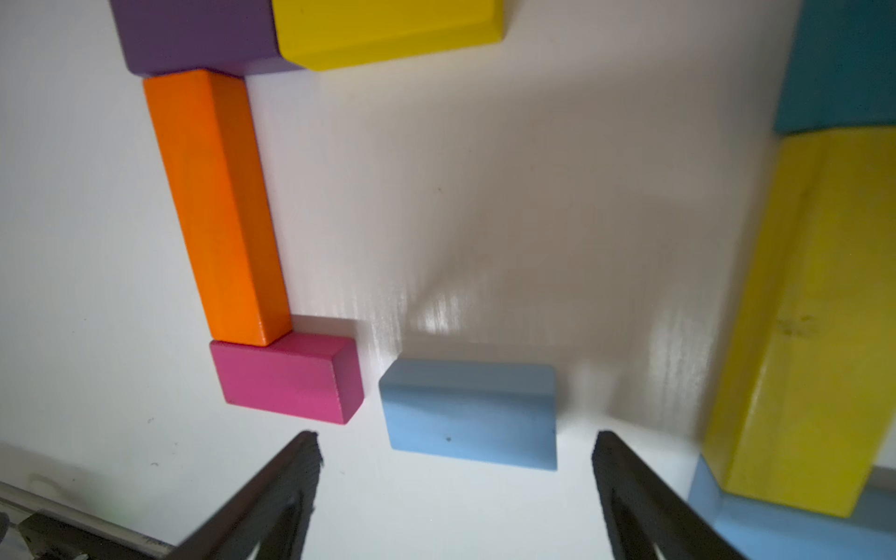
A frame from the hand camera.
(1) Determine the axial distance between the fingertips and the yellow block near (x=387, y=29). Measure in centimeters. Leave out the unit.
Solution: 3.6
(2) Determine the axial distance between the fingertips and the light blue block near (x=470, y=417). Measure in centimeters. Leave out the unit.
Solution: 1.1
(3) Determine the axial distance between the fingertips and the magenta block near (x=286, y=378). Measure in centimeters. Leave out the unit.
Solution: 3.2
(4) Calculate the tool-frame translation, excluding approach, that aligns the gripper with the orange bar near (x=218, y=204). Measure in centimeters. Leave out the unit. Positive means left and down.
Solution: [+8.2, -6.0]
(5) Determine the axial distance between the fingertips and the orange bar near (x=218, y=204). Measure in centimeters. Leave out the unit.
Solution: 4.5
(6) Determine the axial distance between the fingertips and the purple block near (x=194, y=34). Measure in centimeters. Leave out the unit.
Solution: 5.3
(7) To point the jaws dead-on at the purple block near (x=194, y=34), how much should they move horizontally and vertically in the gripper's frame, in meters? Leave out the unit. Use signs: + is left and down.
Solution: [+0.080, -0.107]
